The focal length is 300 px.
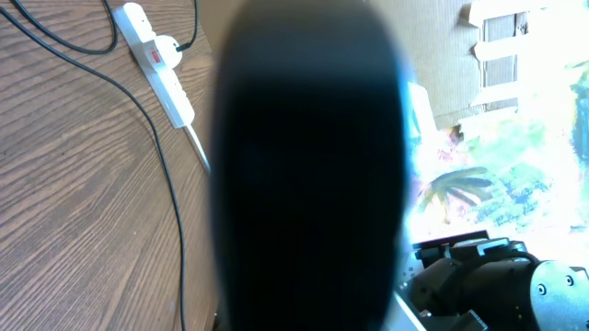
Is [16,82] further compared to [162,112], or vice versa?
[162,112]

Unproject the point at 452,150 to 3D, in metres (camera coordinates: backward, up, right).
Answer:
(-1.024, 0.055, 0.540)

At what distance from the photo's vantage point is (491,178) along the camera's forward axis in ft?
3.546

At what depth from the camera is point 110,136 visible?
379mm

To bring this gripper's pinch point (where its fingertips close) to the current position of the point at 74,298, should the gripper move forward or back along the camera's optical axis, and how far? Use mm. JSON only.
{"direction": "back", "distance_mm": 31}

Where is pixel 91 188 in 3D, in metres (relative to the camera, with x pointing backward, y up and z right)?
(-0.331, -0.025, -0.227)

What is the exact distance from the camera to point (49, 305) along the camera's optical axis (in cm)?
25.7

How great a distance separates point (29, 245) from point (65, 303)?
266mm

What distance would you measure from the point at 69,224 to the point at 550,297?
40.0 centimetres

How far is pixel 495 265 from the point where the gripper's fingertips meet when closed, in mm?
191

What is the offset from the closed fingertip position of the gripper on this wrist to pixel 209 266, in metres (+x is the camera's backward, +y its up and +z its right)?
(-0.439, -0.145, -0.153)

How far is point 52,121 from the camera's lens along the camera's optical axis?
0.306 m

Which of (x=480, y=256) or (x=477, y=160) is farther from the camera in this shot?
(x=477, y=160)

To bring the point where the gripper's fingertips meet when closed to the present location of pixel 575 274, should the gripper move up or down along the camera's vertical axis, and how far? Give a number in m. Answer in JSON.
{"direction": "down", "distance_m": 0.038}

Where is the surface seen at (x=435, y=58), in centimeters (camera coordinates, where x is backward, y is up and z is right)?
(-87.0, 31.6, 41.1)

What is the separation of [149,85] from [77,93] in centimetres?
15.7

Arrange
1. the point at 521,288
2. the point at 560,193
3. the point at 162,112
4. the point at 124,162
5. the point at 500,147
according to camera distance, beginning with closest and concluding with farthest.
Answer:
the point at 521,288, the point at 124,162, the point at 162,112, the point at 500,147, the point at 560,193

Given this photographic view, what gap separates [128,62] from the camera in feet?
1.491

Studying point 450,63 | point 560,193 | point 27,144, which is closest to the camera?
point 27,144

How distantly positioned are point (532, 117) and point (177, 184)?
1089 mm

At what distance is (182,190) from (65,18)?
281 millimetres

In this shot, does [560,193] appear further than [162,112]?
Yes

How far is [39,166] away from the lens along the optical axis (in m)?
0.280

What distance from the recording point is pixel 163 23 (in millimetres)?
600

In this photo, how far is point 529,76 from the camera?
2.944ft

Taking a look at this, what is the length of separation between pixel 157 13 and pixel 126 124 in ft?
0.985

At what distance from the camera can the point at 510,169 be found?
1.061m
